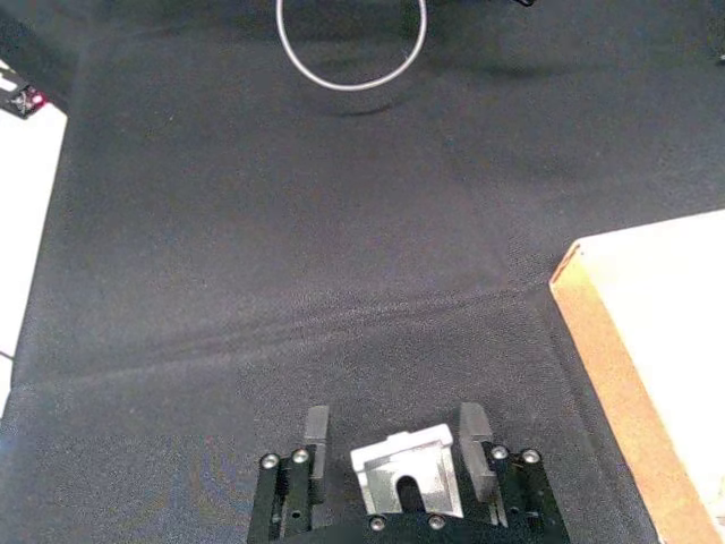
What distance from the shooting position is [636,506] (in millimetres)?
175

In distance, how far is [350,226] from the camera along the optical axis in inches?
9.67

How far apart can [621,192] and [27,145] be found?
159.1 cm

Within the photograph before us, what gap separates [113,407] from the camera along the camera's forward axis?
203 millimetres

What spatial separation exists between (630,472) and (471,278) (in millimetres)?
106

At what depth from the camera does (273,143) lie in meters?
0.28

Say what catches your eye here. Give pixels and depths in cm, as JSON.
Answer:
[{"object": "angle iron", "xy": [408, 474], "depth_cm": 17.8}]

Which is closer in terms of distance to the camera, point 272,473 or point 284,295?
point 272,473

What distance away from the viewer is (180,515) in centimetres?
18.1

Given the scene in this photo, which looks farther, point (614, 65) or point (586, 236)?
point (614, 65)

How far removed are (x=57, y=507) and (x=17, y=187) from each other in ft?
4.56

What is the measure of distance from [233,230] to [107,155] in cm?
10.6

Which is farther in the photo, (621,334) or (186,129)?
(186,129)

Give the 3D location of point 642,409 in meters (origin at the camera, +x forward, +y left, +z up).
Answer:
(0.165, -0.105, -0.051)

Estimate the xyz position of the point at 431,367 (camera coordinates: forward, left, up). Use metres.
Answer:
(0.206, -0.032, -0.044)

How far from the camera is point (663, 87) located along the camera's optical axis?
0.29 metres

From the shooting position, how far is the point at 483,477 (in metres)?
0.13

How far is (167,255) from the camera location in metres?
0.24
